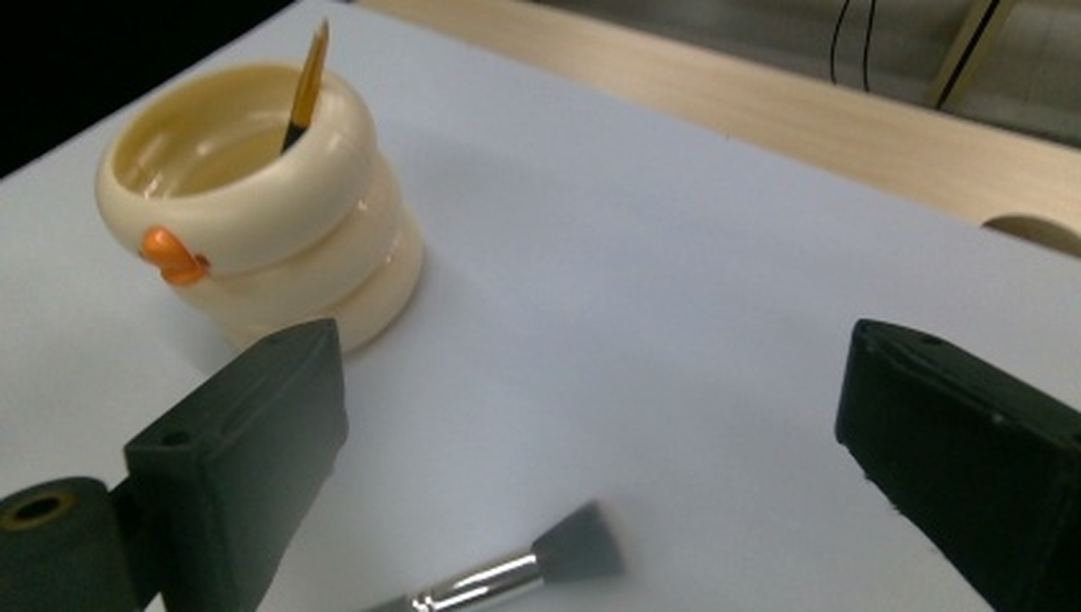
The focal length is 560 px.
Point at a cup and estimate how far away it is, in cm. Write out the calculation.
Pixel: (271, 228)
Opposite edges: (153, 263), (389, 164)
Span in the image = √((389 - 153)² + (263 - 164)²) = 256 px
Physical span ≈ 9.2 cm
Distance from the camera = focal length × physical span / span in the image = 560 × 9.2 / 256 = 20.1 cm
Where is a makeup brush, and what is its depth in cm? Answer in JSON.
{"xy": [572, 554], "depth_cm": 19.2}
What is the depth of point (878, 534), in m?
0.185
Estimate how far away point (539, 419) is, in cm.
22.5
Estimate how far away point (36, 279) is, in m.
0.313
